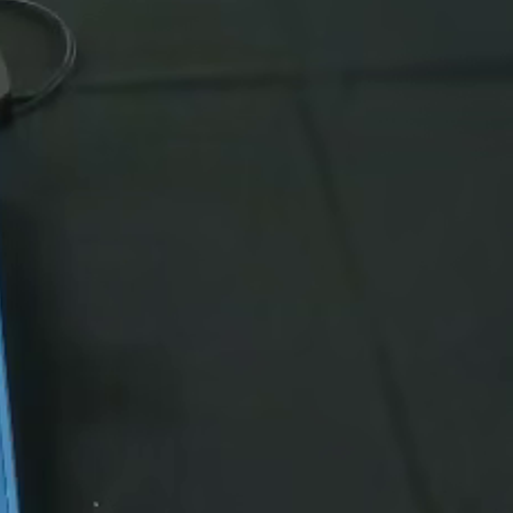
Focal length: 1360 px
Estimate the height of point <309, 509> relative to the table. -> Point <309, 509> is 0.0 centimetres above the table.
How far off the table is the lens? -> The camera is 49.5 centimetres above the table.
